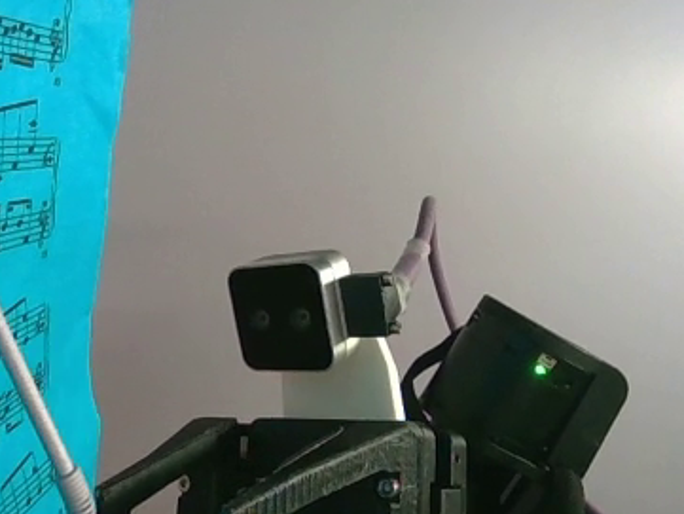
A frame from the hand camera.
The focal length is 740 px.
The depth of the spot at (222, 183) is 62.9cm.
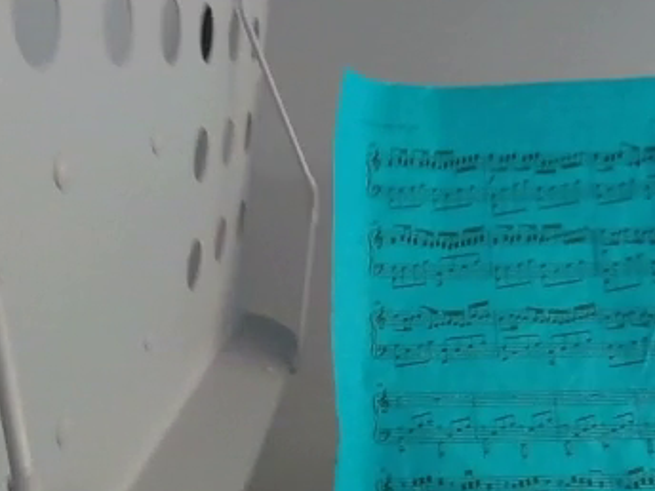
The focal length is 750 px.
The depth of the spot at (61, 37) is 16.0cm.
